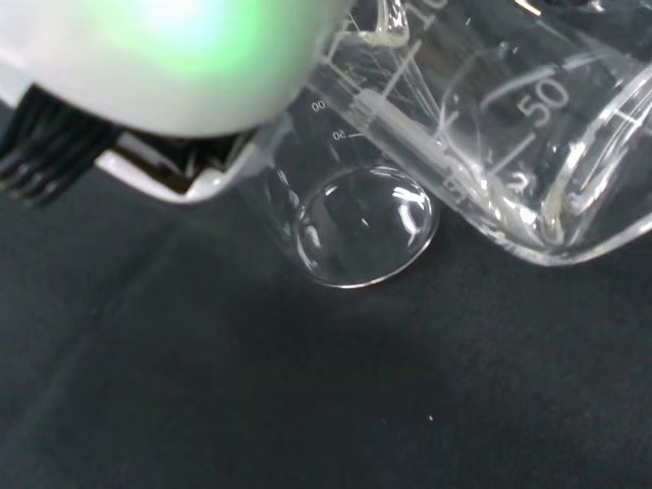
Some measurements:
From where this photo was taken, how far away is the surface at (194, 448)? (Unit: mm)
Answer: It's 210 mm away.
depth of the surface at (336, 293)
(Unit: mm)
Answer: It's 223 mm away.
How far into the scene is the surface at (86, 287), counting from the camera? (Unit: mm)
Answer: About 276 mm.
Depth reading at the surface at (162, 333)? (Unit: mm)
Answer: Close to 244 mm.
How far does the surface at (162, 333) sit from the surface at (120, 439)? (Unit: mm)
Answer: It's about 41 mm.
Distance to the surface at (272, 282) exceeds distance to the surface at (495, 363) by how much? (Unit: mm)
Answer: Roughly 50 mm.
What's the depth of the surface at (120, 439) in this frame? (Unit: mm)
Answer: 223 mm from the camera.
